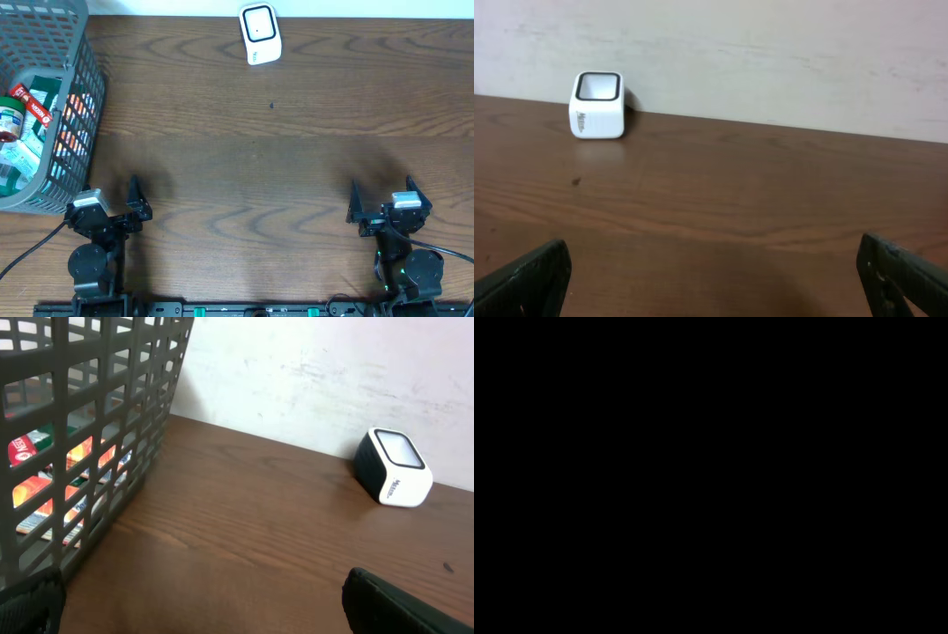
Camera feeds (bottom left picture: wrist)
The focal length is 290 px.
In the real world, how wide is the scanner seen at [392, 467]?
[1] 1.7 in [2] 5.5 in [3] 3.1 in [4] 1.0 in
2

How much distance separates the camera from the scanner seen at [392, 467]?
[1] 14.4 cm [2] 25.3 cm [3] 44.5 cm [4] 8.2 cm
3

